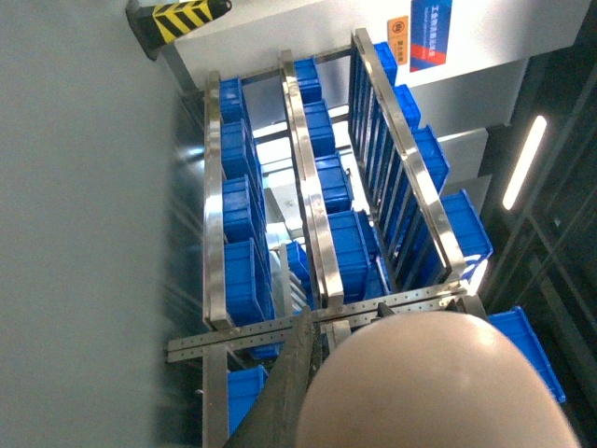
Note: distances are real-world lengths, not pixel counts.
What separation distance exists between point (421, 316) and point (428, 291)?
5.622ft

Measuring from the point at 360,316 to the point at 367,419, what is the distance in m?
1.675

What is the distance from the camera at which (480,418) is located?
0.067m

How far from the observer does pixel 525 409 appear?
0.068 meters

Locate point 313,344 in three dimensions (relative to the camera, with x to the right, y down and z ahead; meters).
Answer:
(0.002, 0.030, 0.098)

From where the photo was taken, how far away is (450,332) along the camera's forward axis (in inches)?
3.17

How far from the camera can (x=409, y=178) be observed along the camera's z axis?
6.102 feet

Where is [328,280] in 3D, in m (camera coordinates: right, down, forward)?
(0.096, 0.215, 1.652)

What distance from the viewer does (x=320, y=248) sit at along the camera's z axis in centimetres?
175.4

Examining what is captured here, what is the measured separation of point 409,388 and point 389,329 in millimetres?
15

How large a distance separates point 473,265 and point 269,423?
5.739 ft

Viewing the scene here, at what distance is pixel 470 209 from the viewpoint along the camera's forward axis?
5.750 ft

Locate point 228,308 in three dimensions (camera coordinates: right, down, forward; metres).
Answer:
(-0.380, 0.372, 1.813)

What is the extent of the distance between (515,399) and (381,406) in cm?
2.4

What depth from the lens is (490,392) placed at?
0.069 m

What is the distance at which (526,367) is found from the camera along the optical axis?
7.5cm

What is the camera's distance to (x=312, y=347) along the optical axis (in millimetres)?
96
